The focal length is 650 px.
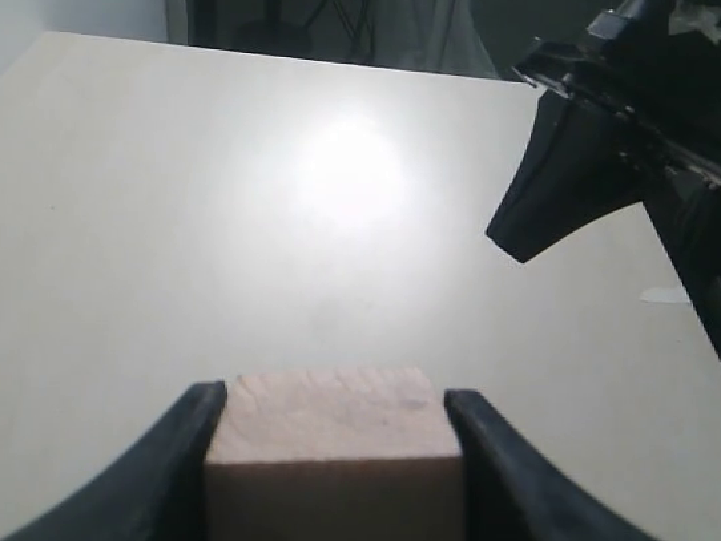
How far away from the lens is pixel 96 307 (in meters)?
0.48

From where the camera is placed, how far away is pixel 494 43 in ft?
7.26

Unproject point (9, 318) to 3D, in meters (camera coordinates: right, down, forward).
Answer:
(-0.253, 0.035, 0.467)

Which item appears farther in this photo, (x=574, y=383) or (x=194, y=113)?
(x=194, y=113)

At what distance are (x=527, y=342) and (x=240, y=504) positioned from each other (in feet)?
1.50

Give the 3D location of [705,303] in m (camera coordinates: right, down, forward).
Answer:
(0.285, 0.027, 0.560)

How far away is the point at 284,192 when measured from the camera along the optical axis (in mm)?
620

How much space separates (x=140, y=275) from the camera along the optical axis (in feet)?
1.69

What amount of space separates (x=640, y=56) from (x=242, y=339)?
319 mm

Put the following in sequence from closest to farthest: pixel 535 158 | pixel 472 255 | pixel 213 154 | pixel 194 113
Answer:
pixel 535 158, pixel 472 255, pixel 213 154, pixel 194 113

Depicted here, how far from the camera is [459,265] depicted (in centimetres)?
56.9

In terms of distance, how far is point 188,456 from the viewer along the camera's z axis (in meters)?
0.09

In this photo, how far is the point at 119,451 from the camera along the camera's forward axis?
1.316ft

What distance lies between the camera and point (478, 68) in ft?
6.89

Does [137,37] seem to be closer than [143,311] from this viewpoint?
No

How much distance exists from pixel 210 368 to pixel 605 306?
1.061 feet

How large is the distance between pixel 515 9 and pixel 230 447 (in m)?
2.27

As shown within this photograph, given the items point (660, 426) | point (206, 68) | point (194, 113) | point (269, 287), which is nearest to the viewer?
point (660, 426)

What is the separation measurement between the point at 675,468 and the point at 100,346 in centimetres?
39.6

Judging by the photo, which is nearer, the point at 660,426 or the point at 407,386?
the point at 407,386

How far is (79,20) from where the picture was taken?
3.052ft

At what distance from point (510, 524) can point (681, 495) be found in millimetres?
404

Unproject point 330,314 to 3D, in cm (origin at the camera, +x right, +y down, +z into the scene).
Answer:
(-2.3, 3.4, 50.7)
